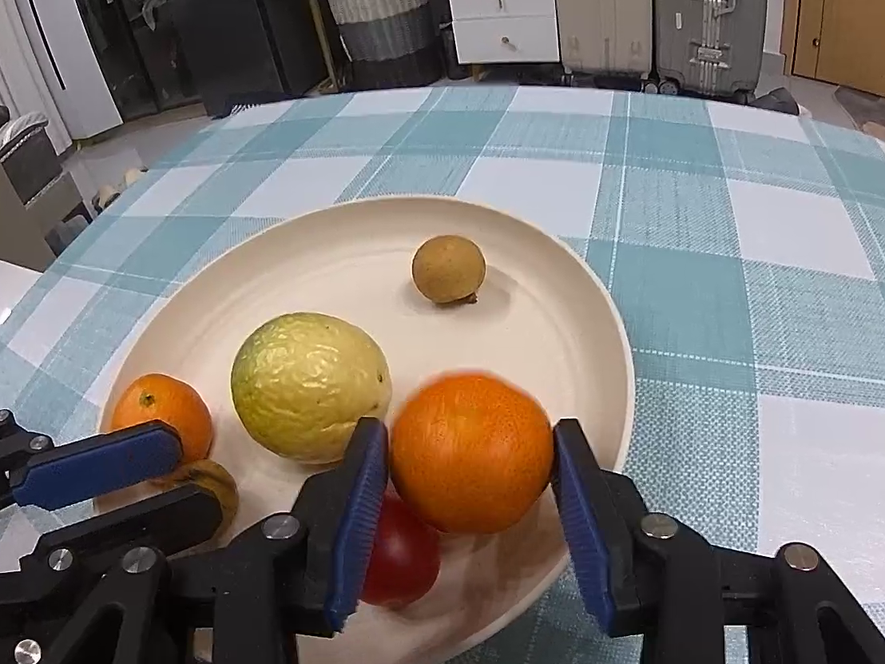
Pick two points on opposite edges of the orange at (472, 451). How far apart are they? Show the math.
Actual size ≈ 4.0 cm
Edges: (472, 371), (472, 534)
Size in pixels = 534 - 371 = 163 px
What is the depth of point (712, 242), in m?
0.236
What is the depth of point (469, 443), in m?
0.106
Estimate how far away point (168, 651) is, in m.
0.051
